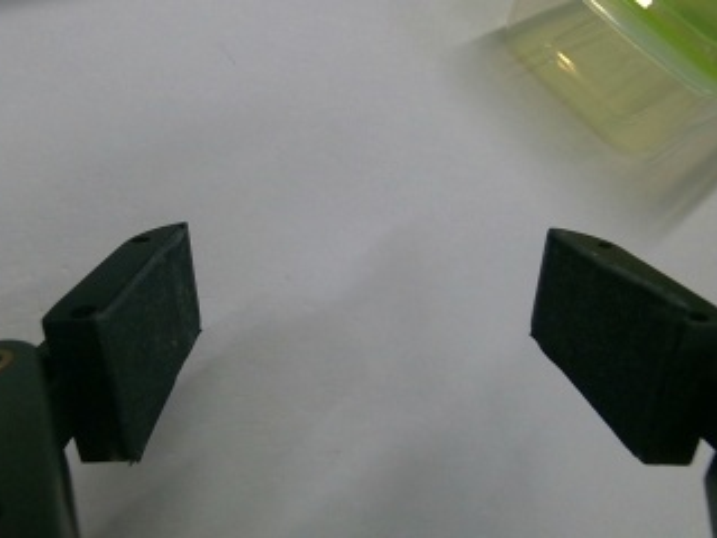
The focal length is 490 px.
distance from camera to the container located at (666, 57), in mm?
179 mm

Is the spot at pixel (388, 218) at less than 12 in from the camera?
yes

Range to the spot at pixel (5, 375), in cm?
6.2 cm

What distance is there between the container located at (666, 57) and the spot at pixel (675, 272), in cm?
7.8 cm

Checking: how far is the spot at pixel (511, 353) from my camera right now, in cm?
14.6 cm

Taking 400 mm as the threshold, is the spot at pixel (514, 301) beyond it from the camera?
no

